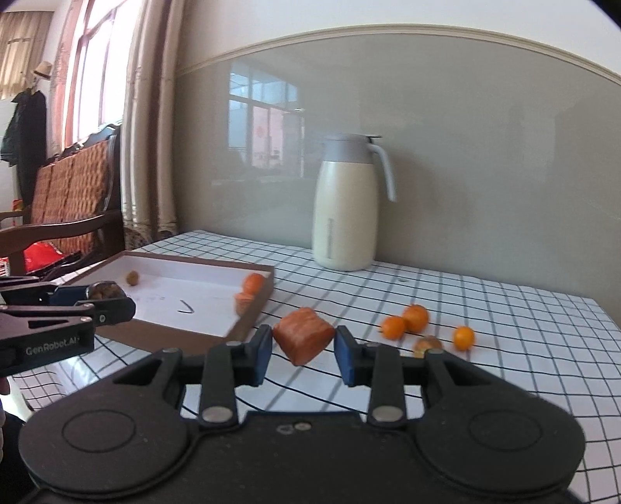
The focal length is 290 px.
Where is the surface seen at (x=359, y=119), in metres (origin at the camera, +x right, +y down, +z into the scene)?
(0.127, -0.330, 0.594)

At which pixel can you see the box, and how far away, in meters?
(247,323), 0.358 meters

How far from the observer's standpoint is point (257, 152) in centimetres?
73.5

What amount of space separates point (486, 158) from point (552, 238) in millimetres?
236

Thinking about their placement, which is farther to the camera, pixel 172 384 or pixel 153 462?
pixel 172 384

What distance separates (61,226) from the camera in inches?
26.51

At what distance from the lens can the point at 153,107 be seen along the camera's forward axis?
740mm

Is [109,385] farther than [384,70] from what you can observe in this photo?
No

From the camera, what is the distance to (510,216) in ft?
1.642

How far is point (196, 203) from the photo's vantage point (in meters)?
0.884

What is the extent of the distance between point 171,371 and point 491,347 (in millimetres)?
401

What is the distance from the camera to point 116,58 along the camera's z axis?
1068 mm

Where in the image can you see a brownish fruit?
(426, 344)

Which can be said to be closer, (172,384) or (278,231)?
(172,384)

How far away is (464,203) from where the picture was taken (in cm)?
54.5

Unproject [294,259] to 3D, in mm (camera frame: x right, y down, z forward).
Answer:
(-20, -12, 651)

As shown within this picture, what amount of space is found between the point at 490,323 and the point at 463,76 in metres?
0.507

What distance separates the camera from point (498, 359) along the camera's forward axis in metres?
0.301

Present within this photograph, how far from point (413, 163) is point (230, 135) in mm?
509
